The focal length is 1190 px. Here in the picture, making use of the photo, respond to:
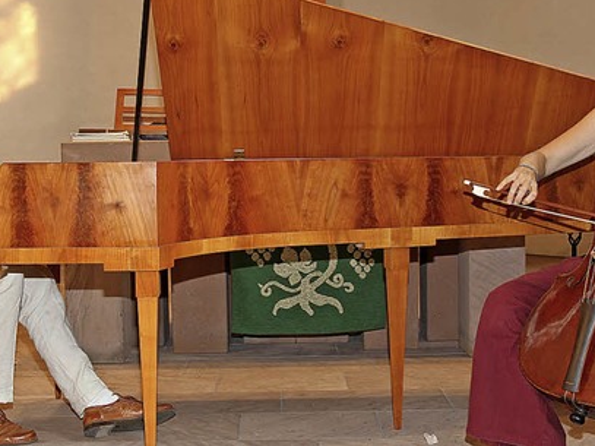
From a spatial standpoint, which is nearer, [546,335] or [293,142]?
[546,335]

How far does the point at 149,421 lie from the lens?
8.82 ft

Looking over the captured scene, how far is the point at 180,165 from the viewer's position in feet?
8.72

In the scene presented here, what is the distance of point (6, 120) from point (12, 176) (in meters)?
4.00

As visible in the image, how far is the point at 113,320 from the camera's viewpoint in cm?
435

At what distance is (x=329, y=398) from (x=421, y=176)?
3.26ft

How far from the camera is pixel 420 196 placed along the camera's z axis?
3.03 m

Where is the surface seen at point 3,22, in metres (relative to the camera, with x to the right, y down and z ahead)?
(-1.57, -1.07, 6.37)

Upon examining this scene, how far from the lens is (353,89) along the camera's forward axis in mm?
3126

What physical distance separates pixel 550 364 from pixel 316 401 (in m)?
1.43

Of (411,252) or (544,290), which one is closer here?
(544,290)

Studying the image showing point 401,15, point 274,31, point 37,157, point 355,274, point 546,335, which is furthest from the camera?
point 401,15

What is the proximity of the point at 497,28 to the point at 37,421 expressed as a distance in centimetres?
510

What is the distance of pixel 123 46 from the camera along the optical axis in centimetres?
712

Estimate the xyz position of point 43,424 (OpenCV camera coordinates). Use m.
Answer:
(-0.73, 0.58, 3.41)

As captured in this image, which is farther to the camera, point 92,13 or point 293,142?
point 92,13

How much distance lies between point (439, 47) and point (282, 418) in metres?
1.16

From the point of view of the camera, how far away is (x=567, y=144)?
9.42 feet

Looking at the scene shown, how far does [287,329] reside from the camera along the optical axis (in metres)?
4.38

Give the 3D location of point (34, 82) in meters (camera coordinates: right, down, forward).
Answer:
(-1.46, -0.78, 6.60)

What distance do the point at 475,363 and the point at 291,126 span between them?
0.88 meters

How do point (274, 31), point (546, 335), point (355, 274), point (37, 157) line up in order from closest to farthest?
point (546, 335), point (274, 31), point (355, 274), point (37, 157)

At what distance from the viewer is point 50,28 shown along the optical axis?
6.71 meters
